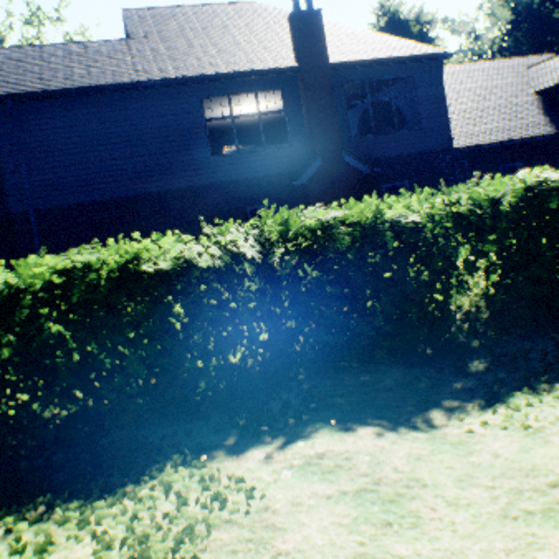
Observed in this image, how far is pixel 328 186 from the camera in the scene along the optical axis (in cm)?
1746

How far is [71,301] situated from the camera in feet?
21.9

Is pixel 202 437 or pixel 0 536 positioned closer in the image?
pixel 0 536

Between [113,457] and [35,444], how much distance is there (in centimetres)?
149

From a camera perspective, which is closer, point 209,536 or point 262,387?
point 209,536

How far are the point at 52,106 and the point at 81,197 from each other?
9.41 feet

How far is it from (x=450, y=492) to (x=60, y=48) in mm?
18390

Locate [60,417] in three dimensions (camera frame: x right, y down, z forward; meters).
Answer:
(-3.23, 1.98, 7.98)

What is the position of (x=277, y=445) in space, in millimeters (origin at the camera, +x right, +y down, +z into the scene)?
(-36, 1723, 5824)

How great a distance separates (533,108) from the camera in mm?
21601

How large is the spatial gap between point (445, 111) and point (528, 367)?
1393 cm

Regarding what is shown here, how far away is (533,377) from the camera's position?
7.03 metres

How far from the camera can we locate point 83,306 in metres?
7.14

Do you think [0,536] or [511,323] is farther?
[511,323]

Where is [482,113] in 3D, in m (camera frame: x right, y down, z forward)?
(8.23, -6.87, 21.09)

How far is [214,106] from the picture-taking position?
2020cm

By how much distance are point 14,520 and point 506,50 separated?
70793 mm

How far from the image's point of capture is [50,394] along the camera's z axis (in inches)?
273

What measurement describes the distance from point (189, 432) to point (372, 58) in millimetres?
15503

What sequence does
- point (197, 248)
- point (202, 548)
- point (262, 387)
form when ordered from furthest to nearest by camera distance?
point (262, 387), point (197, 248), point (202, 548)

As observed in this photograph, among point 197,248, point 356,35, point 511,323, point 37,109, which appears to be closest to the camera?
point 197,248

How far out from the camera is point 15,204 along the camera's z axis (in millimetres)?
15448

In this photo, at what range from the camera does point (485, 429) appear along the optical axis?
5983 mm
